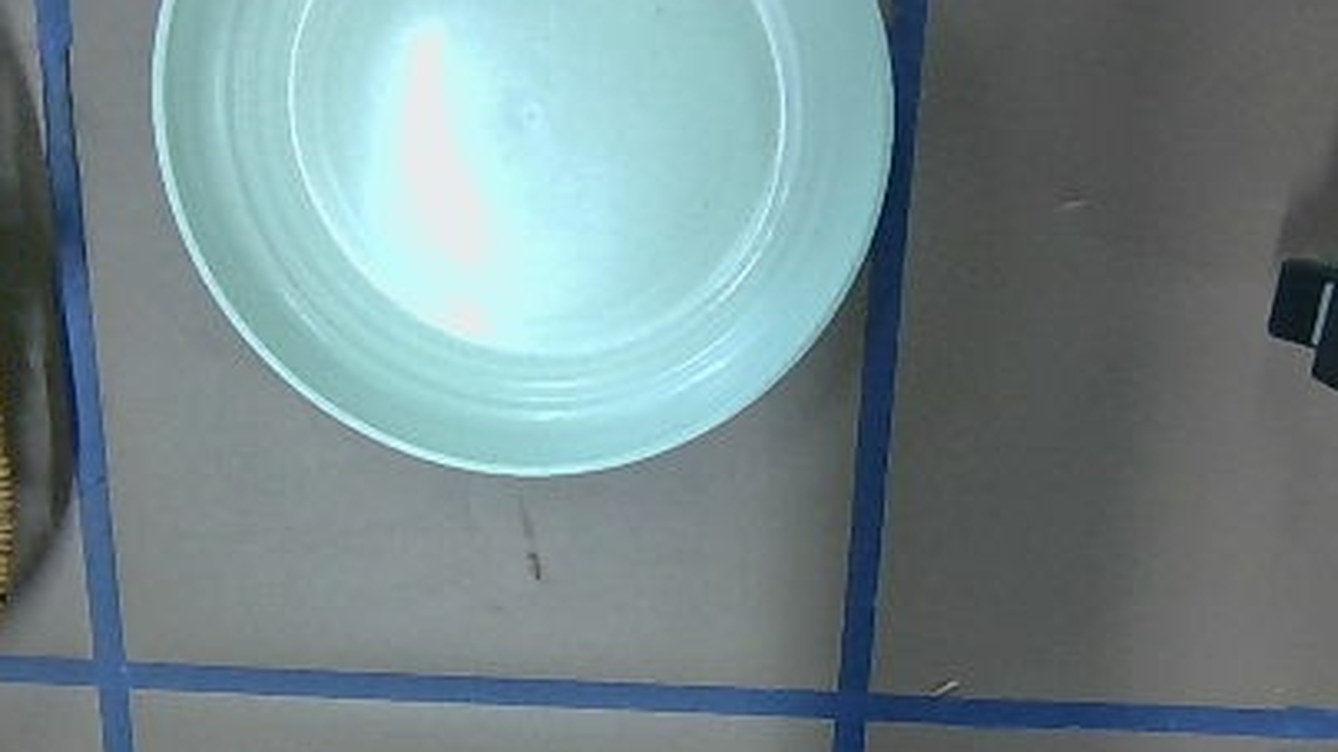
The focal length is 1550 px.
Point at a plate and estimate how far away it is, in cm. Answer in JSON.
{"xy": [528, 71], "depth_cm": 42.4}
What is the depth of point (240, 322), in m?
0.427
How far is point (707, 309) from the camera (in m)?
0.438
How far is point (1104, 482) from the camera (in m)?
0.464
